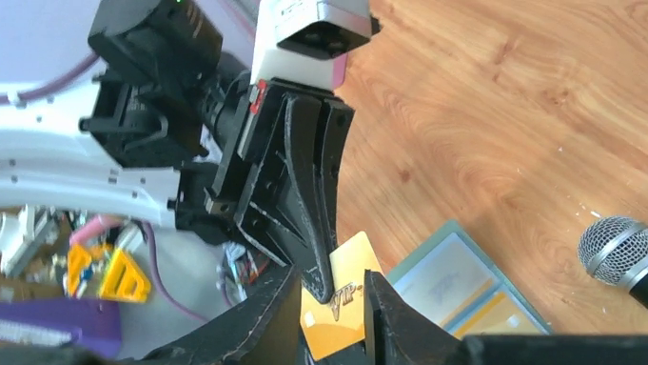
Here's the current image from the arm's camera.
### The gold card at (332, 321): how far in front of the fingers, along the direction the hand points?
3.2 centimeters

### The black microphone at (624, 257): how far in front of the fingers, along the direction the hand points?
7.7 centimeters

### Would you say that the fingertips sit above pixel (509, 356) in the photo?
yes

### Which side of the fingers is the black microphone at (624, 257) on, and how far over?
right by 19.3 centimeters

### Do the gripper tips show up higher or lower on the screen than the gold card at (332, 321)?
higher

